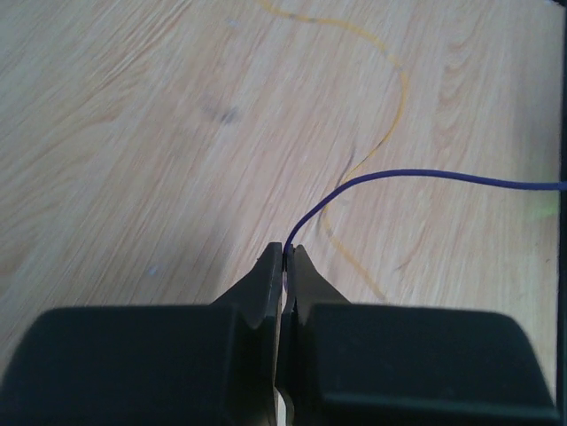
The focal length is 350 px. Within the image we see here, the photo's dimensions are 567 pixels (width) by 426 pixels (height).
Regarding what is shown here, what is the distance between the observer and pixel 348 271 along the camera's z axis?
20.9cm

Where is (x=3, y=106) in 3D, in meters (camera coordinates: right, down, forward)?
(-0.146, -0.056, 0.179)

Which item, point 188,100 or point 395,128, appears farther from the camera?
point 395,128

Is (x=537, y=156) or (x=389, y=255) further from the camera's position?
(x=537, y=156)

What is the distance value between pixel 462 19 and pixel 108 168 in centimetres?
32.3

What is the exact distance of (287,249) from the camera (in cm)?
13.5

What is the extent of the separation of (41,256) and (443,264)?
9.17 inches

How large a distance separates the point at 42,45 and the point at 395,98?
230 mm

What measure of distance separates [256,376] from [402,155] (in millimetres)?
221

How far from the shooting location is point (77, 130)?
18.6 centimetres

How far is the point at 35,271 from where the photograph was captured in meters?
0.162

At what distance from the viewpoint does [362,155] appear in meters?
0.236

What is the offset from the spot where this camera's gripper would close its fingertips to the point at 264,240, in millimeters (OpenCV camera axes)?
(-5, -3, 50)

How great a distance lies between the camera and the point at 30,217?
0.551 ft

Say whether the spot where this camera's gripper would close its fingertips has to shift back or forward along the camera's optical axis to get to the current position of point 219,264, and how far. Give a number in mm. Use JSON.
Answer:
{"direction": "forward", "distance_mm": 38}

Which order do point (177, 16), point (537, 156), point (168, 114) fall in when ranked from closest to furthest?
point (168, 114) → point (177, 16) → point (537, 156)

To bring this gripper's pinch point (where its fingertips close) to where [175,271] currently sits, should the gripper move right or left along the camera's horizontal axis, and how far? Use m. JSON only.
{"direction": "left", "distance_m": 0.050}

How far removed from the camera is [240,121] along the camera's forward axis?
21.6cm

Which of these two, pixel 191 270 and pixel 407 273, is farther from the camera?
pixel 407 273

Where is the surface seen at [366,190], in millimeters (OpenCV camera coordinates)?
(54, -15, 229)

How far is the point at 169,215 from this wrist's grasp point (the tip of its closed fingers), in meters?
0.070

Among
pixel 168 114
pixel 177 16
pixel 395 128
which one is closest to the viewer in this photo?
pixel 168 114

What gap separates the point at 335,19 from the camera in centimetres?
26.5

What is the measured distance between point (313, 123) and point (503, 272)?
17.0cm

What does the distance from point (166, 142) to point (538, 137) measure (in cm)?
30.4

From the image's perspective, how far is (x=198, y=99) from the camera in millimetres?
212

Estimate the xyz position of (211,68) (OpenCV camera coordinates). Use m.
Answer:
(-0.047, -0.093, 0.221)
